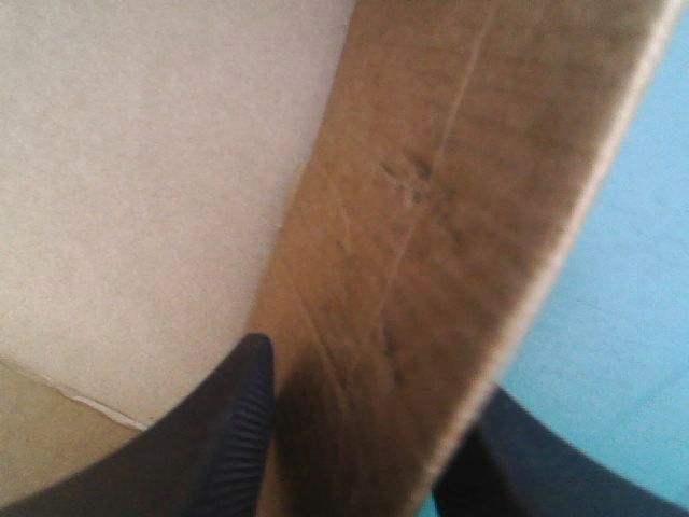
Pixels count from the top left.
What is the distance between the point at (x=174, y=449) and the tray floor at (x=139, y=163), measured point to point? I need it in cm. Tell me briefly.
Somewhere around 12.8 centimetres.
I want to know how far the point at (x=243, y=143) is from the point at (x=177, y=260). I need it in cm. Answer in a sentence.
I'd say 4.7 centimetres.
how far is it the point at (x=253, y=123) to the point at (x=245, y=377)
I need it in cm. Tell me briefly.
Around 9.9 centimetres.
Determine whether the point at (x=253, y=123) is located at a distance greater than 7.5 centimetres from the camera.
yes
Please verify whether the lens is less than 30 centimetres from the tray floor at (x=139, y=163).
yes
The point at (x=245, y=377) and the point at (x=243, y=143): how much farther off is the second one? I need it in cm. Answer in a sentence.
I'd say 7.9 centimetres.
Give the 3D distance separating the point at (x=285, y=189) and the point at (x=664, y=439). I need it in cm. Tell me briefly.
Around 14.6 centimetres.
